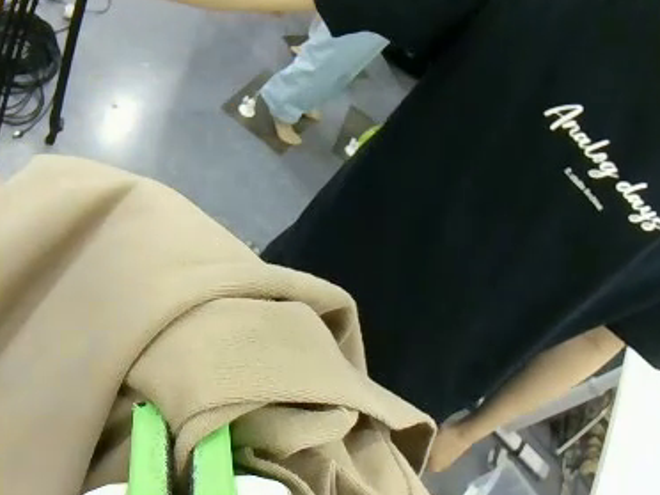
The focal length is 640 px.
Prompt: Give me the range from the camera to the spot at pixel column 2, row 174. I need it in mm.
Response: Approx. 1633 mm

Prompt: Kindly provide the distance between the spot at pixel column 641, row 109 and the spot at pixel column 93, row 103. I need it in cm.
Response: Approx. 183.5 cm

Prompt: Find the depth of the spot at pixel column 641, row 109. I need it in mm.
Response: Approx. 470 mm

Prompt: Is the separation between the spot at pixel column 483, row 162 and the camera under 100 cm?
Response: Yes

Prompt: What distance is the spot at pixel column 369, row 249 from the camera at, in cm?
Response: Approx. 63.5 cm

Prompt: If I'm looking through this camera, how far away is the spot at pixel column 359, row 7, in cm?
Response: Approx. 52.7 cm

